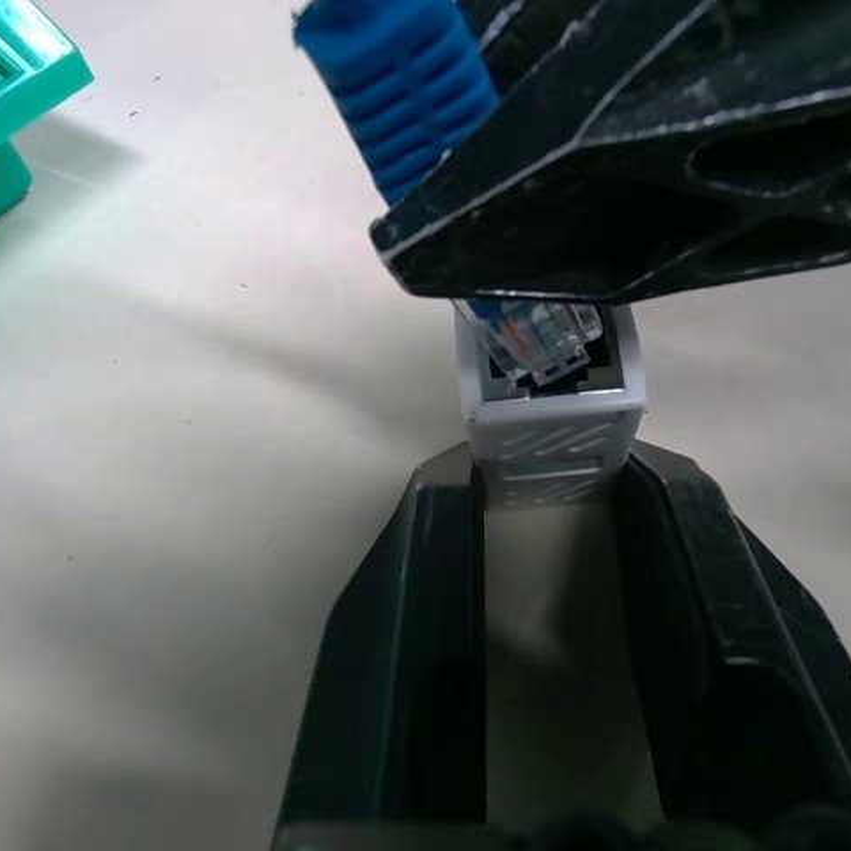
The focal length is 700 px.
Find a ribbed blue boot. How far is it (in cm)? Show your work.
Pixel: (398, 87)
Endpoints: (339, 110), (471, 35)
Size in the image = sqrt((471 - 339)^2 + (110 - 35)^2) = 152 px
Real size: about 1.2 cm
Distance = focal length * real size / size in the image = 700 * 1.2 / 152 = 5.5 cm
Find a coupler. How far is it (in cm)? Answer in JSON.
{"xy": [550, 415], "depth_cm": 7.6}
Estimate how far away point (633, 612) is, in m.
0.084
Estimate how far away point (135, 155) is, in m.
0.174
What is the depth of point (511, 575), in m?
0.097
